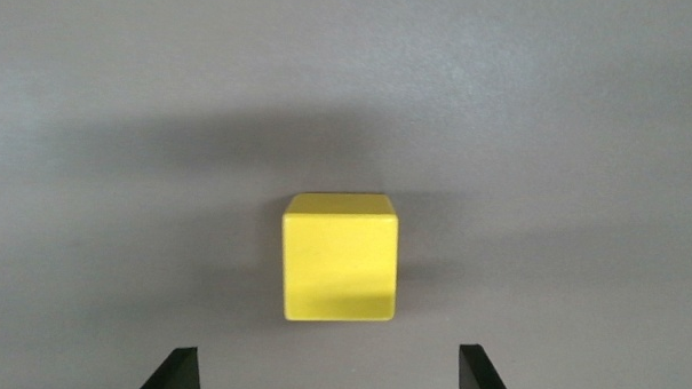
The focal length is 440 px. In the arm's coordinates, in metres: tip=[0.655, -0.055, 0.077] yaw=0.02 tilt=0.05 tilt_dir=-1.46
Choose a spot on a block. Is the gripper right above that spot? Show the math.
Block: pixel (339, 256)
Going straight down, the gripper lands at: (333, 311)
Gap right in the image ≈ 0.003 m
Gap up in the image ≈ 0.025 m
Image right, in the arm's axes = (cos(yaw), sin(yaw)) = (cos(0.02), sin(0.02)) = (1.000, 0.020)
Image up, in the arm's axes = (-sin(yaw), cos(yaw)) = (-0.020, 1.000)
Move = gap right × image right + gap up × image up = 0.003 × (1.000, 0.020) + 0.025 × (-0.020, 1.000) = (0.003, 0.025) m
Goal = tip + move = (0.655, -0.055) + (0.003, 0.025) = (0.658, -0.030) m
Distance to move = √(0.003² + 0.025²) = 0.025 m
Lined up (within 0.02 m)? 0.025 ≥ 0.02, so no
